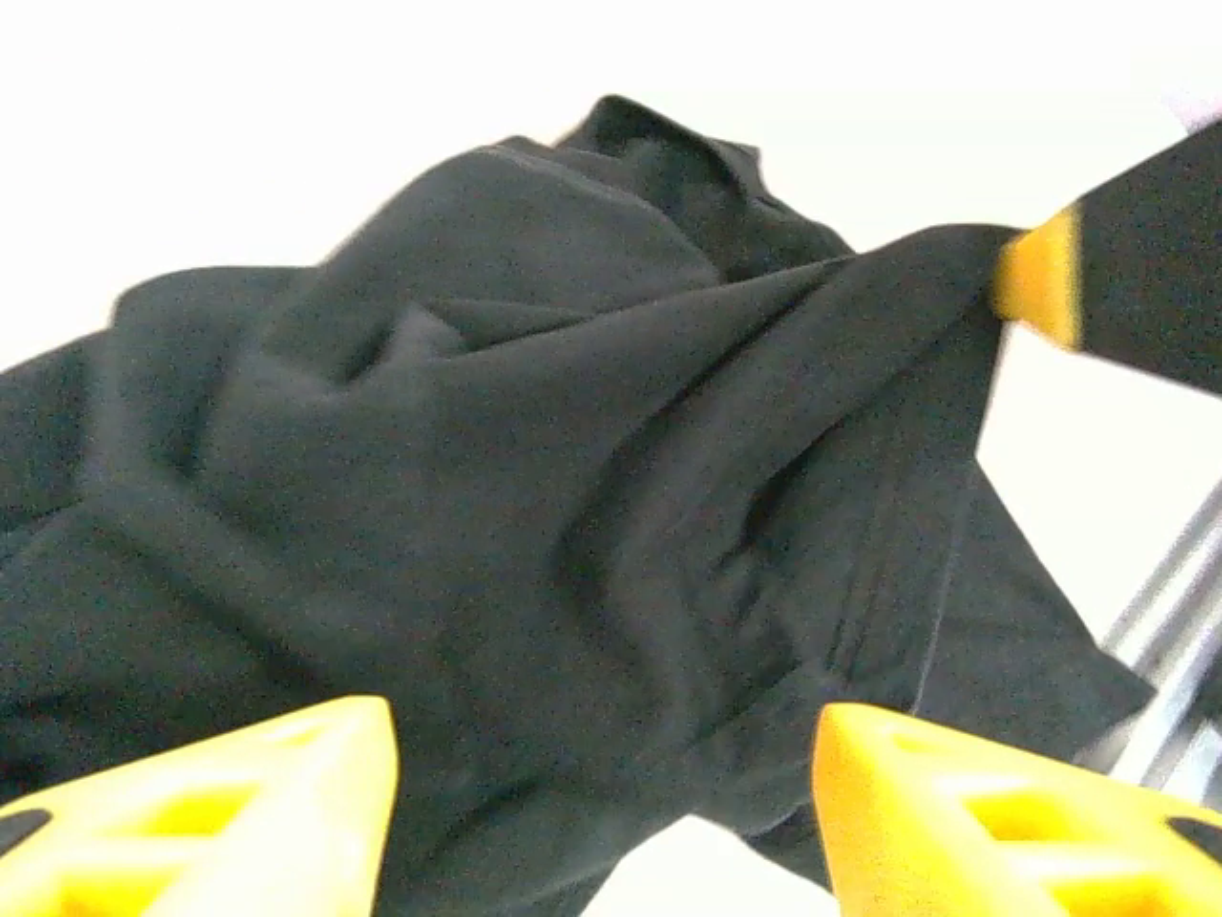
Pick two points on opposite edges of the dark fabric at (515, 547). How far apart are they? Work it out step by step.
Actual span ≈ 19.6 cm
Edges: (409, 187), (610, 868)
Apparent span = √((610 - 409)² + (868 - 187)²) = 710 px
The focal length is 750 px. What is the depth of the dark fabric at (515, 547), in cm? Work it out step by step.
Distance = focal length · actual span / apparent span = 750 · 19.6 / 710 = 20.7 cm
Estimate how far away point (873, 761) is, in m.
0.08
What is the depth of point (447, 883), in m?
0.17
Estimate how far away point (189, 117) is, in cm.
27.3
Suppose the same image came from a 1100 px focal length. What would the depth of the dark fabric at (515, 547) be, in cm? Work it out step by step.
Distance = focal length · actual span / apparent span = 1100 · 19.6 / 710 = 30.4 cm
